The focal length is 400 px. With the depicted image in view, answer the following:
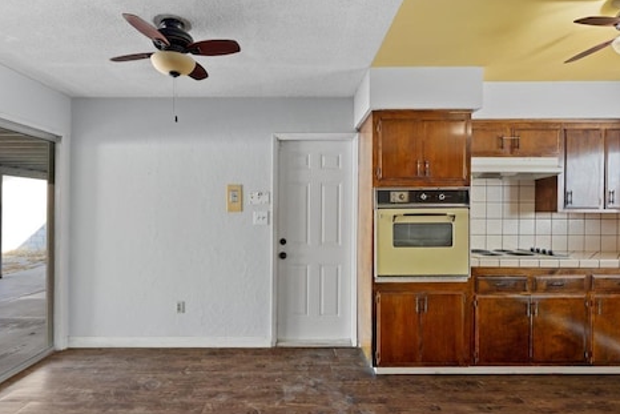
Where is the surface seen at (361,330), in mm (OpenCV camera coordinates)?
(511, 1252, 3999)

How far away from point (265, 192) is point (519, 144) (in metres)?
2.48

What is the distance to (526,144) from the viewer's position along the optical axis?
12.4ft

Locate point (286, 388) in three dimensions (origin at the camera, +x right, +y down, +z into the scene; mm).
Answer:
(-190, 1446, 3132)

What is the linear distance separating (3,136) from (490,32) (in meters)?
4.02

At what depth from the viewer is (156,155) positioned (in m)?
4.11

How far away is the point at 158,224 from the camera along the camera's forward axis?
4089mm

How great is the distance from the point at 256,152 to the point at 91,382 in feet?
8.39

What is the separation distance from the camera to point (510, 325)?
349 cm

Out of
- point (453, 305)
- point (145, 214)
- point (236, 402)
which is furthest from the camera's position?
point (145, 214)

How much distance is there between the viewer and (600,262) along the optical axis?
353 centimetres

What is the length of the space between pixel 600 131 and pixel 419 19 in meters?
2.40

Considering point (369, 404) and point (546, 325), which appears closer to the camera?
point (369, 404)

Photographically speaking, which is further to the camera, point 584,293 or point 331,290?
point 331,290

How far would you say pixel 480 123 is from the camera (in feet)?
12.4

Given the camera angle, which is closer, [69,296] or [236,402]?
[236,402]

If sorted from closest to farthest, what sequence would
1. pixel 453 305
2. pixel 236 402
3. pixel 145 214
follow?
1. pixel 236 402
2. pixel 453 305
3. pixel 145 214

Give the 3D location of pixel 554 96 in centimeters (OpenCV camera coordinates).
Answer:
(227, -103, 381)

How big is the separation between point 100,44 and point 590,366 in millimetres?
4745

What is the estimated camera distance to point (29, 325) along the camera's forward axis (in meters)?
4.44

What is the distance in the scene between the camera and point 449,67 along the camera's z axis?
344 cm

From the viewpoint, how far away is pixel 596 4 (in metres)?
2.45

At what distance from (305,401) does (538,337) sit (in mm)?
2112
